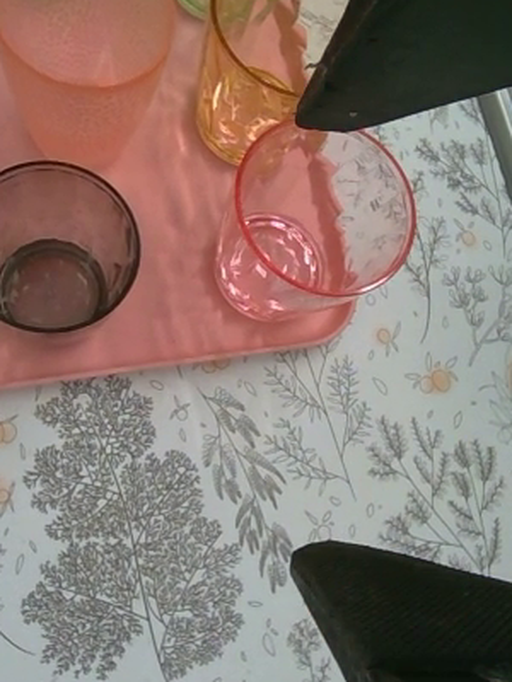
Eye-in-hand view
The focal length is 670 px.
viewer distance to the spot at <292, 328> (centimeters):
37.2
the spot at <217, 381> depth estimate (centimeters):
35.8
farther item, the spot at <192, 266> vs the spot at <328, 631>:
spot at <192, 266>
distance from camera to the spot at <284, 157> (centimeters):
35.2
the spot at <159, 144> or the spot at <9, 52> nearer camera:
spot at <9, 52>
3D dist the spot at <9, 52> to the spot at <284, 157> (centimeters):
14.7
